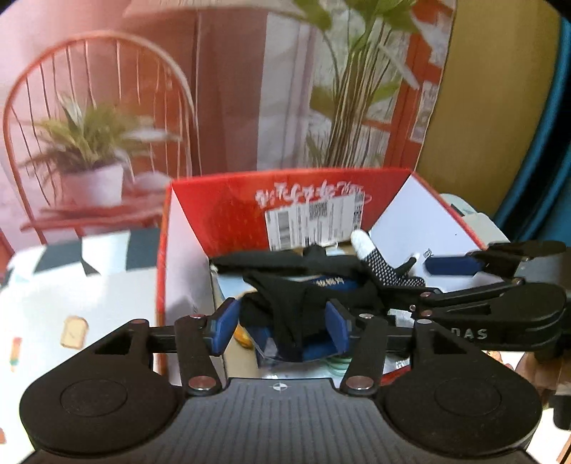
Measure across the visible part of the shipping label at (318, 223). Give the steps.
True size: about 12.5 cm
Opposite edges: (267, 233), (362, 215)
Apparent size = sqrt((362 - 267)^2 + (233 - 215)^2) = 97 px
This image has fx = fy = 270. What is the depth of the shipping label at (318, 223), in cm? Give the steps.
Distance from the camera = focal length * true size / apparent size = 270 * 12.5 / 97 = 34.8 cm
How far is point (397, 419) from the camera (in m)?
0.043
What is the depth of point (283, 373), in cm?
21.8
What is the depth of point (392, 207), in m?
0.333
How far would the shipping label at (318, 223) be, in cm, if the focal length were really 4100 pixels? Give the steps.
Distance from the camera = focal length * true size / apparent size = 4100 * 12.5 / 97 = 528.4 cm
